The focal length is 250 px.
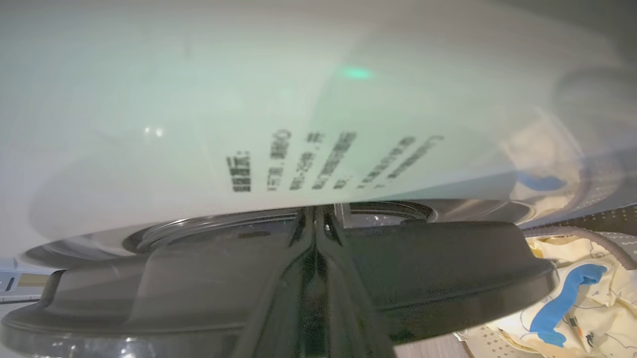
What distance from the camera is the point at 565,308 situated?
304mm

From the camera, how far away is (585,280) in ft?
0.951

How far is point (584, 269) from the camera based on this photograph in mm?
288

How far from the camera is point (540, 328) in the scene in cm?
31.4

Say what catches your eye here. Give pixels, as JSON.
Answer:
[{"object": "clothes", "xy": [587, 299]}]

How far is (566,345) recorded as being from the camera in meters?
0.302
